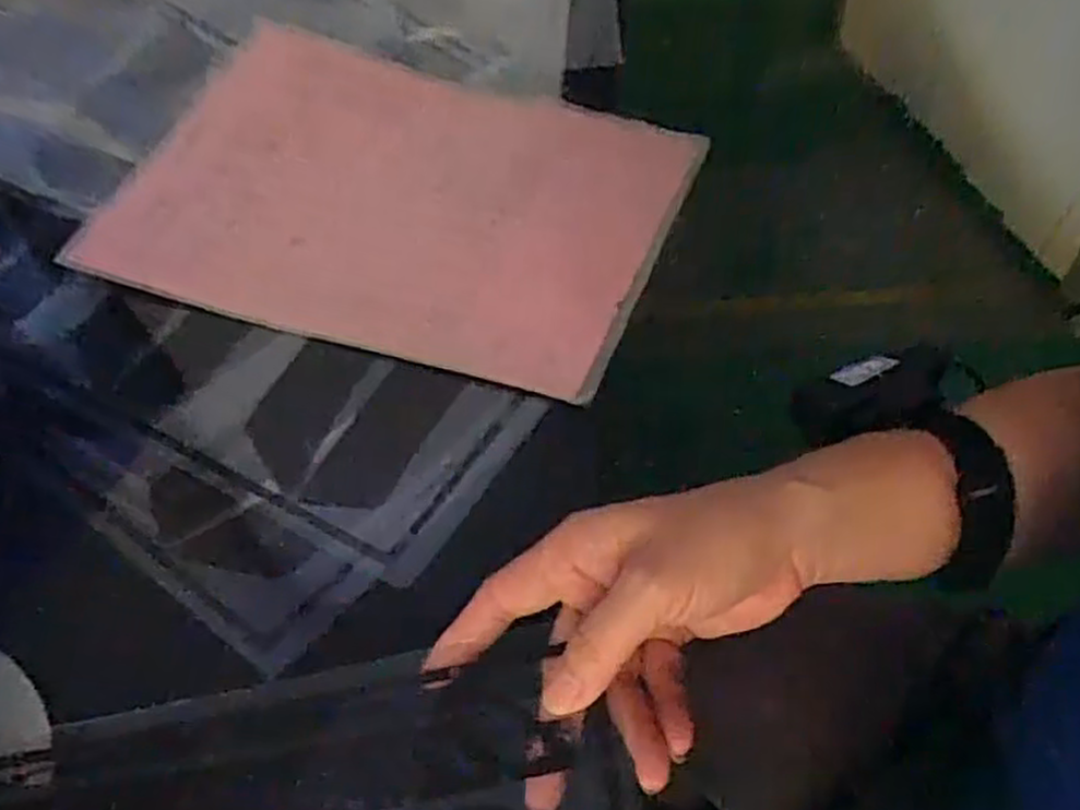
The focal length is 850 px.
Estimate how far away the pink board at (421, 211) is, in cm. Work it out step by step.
Opposite edges: (157, 147), (651, 275)
Physical size ~ 29.0 cm
Apparent size = sqrt((651 - 157)**2 + (275 - 147)**2) = 510 px
Distance = focal length * physical size / apparent size = 850 * 29.0 / 510 = 48.3 cm
